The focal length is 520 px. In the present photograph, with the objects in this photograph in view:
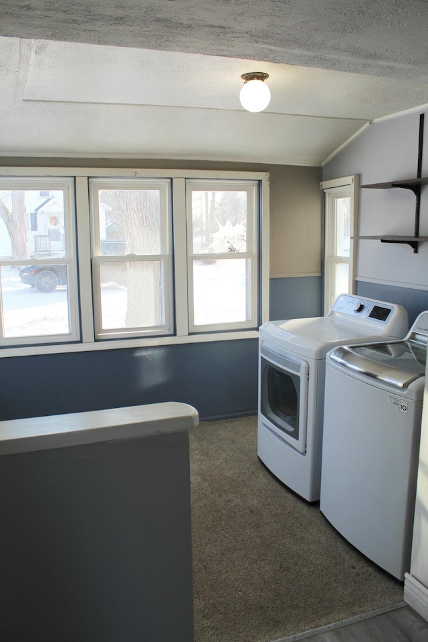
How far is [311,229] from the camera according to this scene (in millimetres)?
4305

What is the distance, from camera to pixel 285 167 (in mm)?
4180

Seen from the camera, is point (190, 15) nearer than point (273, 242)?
Yes

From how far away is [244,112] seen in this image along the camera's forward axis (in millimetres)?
3408

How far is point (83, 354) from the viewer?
3.88m

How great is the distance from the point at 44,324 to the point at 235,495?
188 centimetres

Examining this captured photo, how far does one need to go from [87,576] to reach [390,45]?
1.75 m

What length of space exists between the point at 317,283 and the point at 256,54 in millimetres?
2858

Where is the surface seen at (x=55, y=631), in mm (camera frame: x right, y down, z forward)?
(-415, 815, 1362)

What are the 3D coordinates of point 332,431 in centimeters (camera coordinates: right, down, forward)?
(61, 57, 267)

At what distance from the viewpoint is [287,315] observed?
439 centimetres

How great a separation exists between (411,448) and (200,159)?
2.69 m

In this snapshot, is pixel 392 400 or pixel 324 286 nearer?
pixel 392 400

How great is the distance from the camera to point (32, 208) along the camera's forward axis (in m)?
3.70

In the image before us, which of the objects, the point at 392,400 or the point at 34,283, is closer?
the point at 392,400

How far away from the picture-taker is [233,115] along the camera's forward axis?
136 inches

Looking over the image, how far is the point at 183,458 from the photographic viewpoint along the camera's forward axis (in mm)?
1408

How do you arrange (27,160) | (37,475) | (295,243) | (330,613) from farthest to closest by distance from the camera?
(295,243) > (27,160) > (330,613) > (37,475)

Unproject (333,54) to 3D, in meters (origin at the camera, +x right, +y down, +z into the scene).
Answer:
(0.39, -0.86, 1.68)

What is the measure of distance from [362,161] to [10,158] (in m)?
2.47

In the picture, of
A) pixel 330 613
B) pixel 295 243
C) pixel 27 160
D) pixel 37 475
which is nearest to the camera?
pixel 37 475

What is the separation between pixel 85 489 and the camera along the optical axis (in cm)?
134

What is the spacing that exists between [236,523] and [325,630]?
33.9 inches
